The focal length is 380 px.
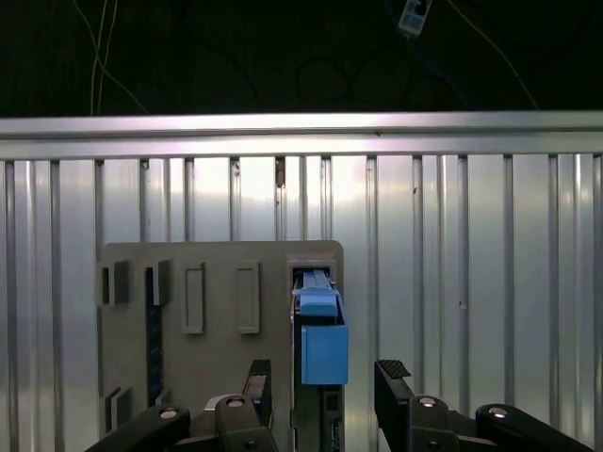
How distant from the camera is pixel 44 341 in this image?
1.072 feet

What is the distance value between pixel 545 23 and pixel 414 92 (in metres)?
0.467

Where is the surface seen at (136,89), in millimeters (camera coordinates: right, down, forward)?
(-520, -450, 1177)

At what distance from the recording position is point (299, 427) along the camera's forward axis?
0.559 feet

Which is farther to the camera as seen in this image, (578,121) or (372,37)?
(372,37)

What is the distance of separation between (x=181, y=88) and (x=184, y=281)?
3.390 feet

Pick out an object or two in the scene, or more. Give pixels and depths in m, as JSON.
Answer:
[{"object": "ribbed metal table", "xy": [471, 265], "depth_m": 0.325}]

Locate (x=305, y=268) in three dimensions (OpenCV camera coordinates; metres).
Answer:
(0.004, 0.028, 0.283)

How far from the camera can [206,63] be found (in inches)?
46.03

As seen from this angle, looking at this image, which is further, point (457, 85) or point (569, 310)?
point (457, 85)

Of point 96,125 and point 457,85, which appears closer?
point 96,125

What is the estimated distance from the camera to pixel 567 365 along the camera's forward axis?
1.062ft

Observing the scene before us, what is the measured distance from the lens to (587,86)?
45.35 inches

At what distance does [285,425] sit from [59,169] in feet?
0.974

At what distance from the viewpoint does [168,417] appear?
10.7 cm

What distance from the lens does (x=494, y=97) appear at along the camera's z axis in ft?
3.784

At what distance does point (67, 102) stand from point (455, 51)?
1.239m

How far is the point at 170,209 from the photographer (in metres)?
0.327
